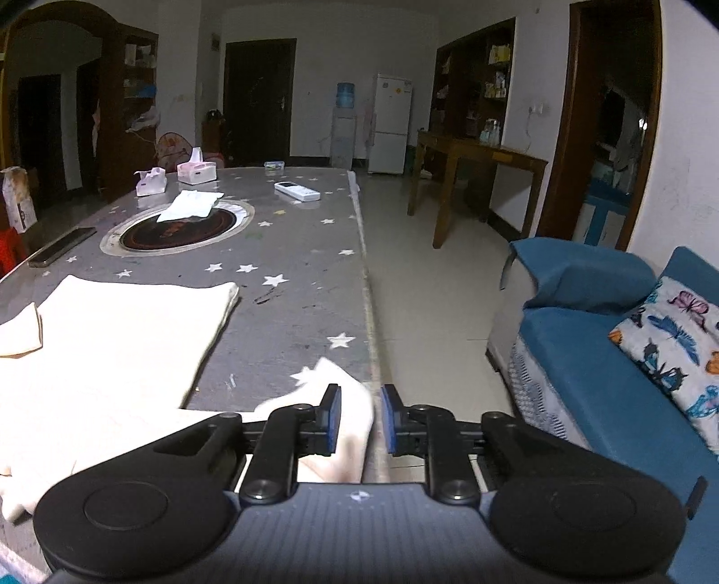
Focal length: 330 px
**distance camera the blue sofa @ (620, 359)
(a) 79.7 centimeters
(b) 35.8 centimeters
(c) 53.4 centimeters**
(a) 79.7 centimeters

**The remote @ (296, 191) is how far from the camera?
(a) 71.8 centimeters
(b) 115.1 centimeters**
(a) 71.8 centimeters

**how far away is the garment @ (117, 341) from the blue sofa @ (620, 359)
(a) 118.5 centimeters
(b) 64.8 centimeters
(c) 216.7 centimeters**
(a) 118.5 centimeters

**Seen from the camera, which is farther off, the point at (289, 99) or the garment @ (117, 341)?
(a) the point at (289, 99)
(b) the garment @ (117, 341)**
(a) the point at (289, 99)

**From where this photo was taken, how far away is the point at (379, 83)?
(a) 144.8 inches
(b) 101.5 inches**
(a) 144.8 inches

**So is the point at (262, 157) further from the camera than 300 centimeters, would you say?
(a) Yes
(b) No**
(a) Yes

